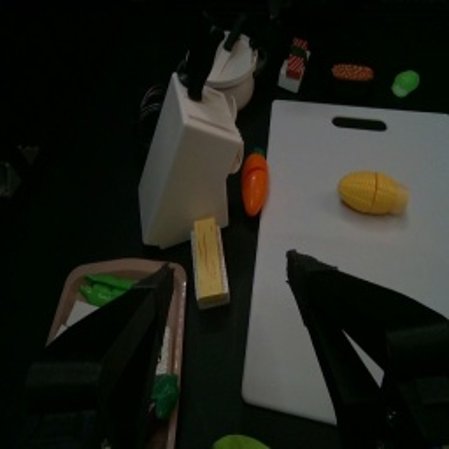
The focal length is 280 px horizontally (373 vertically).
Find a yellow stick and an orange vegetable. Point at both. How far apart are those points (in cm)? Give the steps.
Yellow stick: pixel (209, 260), depth ≈ 30.1 cm
Orange vegetable: pixel (255, 181), depth ≈ 35.0 cm
Offset in the image plane ≈ 9.0 cm
Depth offset = 35.0 - 30.1 = 4.9 cm
Straight-line distance = sqrt(offset in the image plane^2 + depth offset^2) = sqrt(9.0^2 + 4.9^2) = 10.2 cm
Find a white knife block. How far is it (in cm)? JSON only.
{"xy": [183, 158], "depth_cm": 26.6}
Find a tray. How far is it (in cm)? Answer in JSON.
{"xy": [179, 309], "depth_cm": 30.0}
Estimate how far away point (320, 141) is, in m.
0.412
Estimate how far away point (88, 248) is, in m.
0.356
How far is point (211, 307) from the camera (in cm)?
30.9
